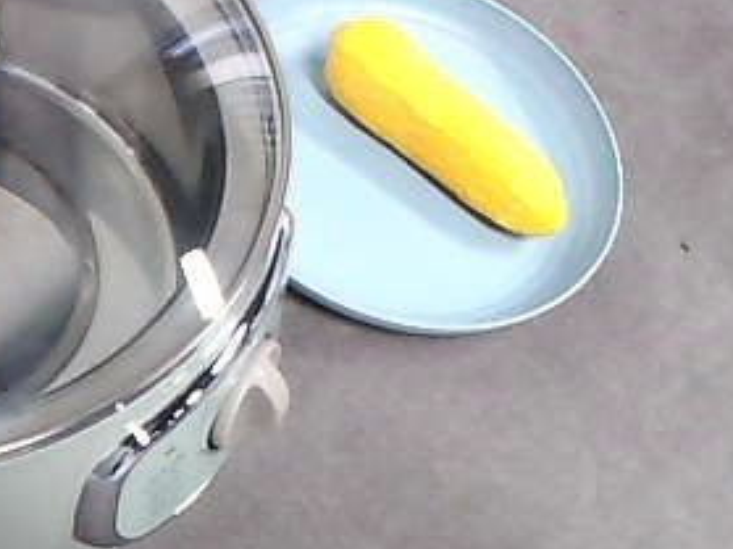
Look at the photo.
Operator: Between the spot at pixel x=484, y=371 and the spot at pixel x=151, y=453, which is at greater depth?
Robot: The spot at pixel x=484, y=371
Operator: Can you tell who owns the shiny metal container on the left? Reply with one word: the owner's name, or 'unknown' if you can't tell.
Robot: unknown
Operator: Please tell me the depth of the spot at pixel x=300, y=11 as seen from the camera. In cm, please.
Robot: 57.5 cm
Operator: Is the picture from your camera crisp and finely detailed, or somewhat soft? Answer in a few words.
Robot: somewhat soft
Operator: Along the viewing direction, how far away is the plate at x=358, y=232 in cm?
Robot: 52.4 cm
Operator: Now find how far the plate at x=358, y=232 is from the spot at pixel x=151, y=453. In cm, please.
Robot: 20.7 cm
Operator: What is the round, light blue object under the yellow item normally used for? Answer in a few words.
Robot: holding or serving food
